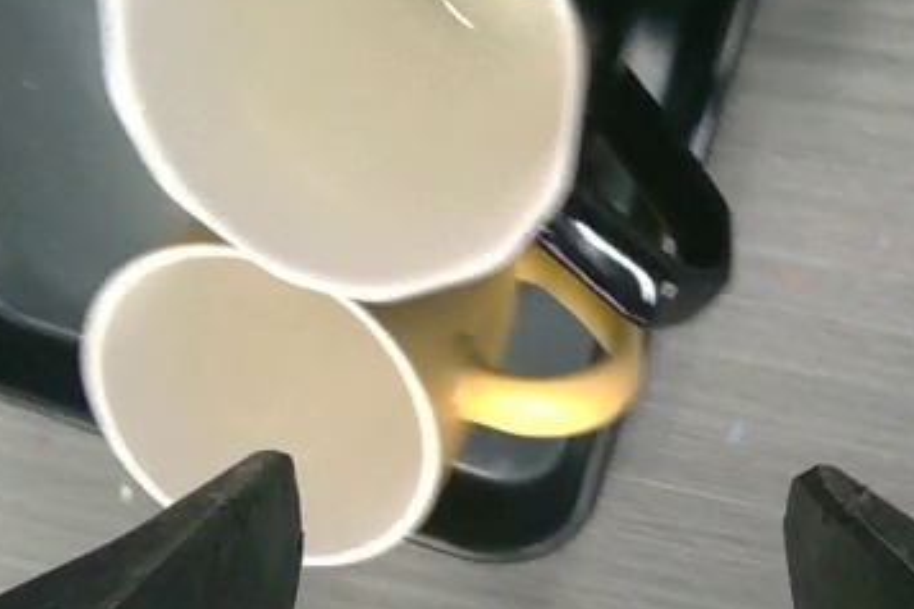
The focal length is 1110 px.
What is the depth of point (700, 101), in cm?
27.1
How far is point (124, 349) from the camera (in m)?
0.243
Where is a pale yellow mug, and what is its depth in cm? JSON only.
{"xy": [239, 362], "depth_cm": 27.2}
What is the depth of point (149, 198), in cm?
34.0
